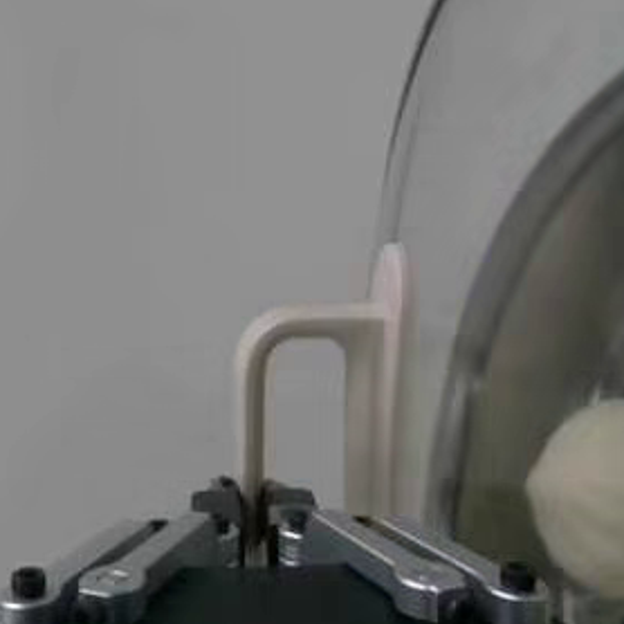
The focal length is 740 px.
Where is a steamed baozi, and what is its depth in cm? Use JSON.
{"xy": [620, 497], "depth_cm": 27.2}
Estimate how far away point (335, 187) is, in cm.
51.0
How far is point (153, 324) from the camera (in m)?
0.515
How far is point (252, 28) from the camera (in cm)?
49.9
